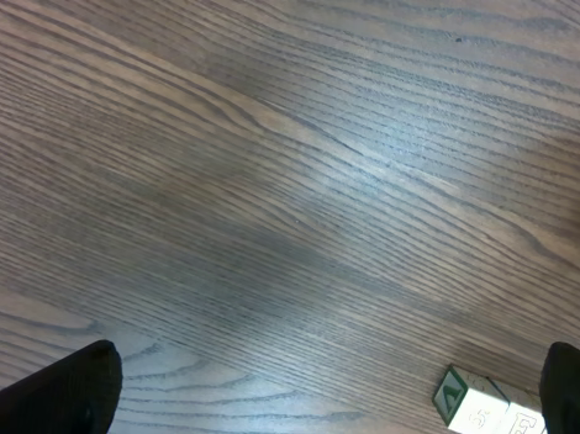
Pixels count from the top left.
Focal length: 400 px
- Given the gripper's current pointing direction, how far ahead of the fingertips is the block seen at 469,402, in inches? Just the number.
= 4
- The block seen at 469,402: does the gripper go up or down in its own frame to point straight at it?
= down
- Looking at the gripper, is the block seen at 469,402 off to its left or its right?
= right
